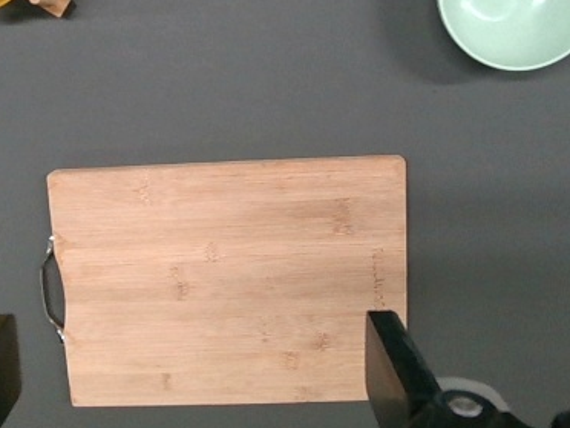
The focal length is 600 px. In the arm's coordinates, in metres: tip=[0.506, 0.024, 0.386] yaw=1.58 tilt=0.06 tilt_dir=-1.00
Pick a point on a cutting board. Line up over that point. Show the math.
Cutting board: at (224, 281)
Spot straight below the gripper: (242, 142)
Error right in the picture: about -0.019 m
Error up in the picture: about -0.130 m
Picture right, in the arm's axes = (cos(yaw), sin(yaw)) = (cos(1.58), sin(1.58)) = (-0.009, 1.000)
Picture up, in the arm's axes = (-sin(yaw), cos(yaw)) = (-1.000, -0.009)
Move = error right * picture right + error up * picture up = -0.019 * (-0.009, 1.000) + (-0.130) * (-1.000, -0.009) = (0.130, -0.018) m
Goal = tip + move = (0.506, 0.024) + (0.130, -0.018) = (0.636, 0.006) m
Distance to move = sqrt(0.130^2 + (-0.018)^2) = 0.131 m
Lined up before moving (within 0.02 m)? 0.131 >= 0.02, so no
